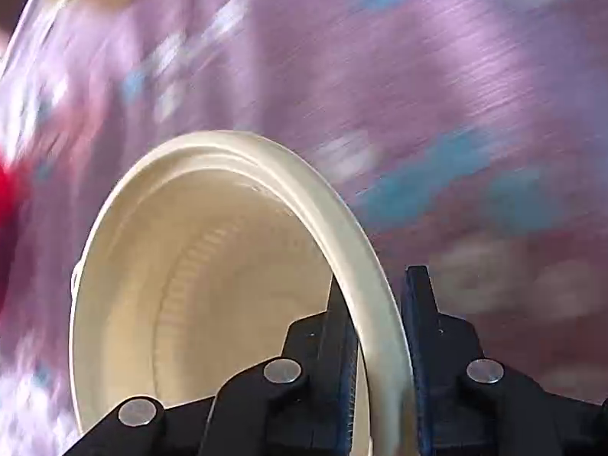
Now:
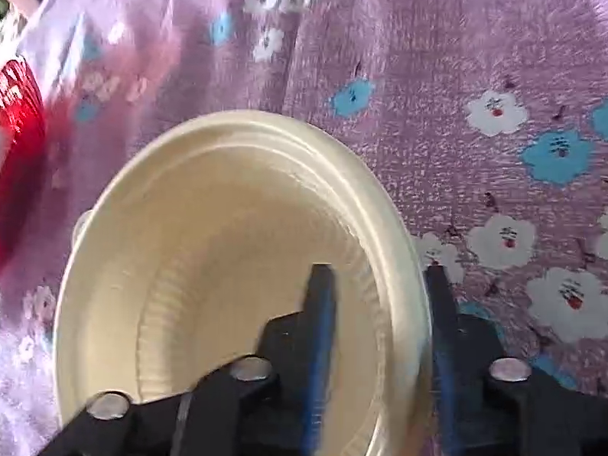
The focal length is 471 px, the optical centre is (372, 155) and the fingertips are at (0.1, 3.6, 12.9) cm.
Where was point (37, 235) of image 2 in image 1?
[19, 287]
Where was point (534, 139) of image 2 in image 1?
[380, 179]
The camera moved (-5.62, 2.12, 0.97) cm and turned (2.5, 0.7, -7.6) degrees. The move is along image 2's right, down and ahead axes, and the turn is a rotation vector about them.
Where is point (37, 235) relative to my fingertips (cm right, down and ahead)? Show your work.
Match in image 1: (19, 287)
Lens distortion: too large to triangulate
Depth by eye ≈ 25.4 cm
Right of the camera ≈ -22.5 cm
Down from the camera ≈ 5.4 cm
Offset = (right, down, depth) - fingertips = (-22.5, 5.4, 25.4) - (0.1, 3.6, 12.9) = (-22.6, 1.8, 12.5) cm
Between the fingers? no
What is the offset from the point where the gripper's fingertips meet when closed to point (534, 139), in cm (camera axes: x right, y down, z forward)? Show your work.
Match in image 1: (380, 179)
Lens distortion: small
Without the rotation = (380, 179) rotated by (-2.5, -0.7, 7.6) degrees = (370, 200)
Shift in x = 370 - 534 = -164 px
Pixels from centre = 370 - 372 = -2 px
Depth = (focal length * move right - pixels from centre * move ahead) / shift = (471 * (-5.62) - (-2) * 0.97) / (-164) = (-2647.02 - (-1.94)) / (-164) = -2645.08 / (-164) = 16.1 cm
Right of the camera ≈ 5.8 cm
Down from the camera ≈ -0.6 cm
Offset = (right, down, depth) - fingertips = (5.8, -0.6, 16.1) - (0.1, 3.6, 12.9) = (5.7, -4.2, 3.2) cm
Between the fingers? no
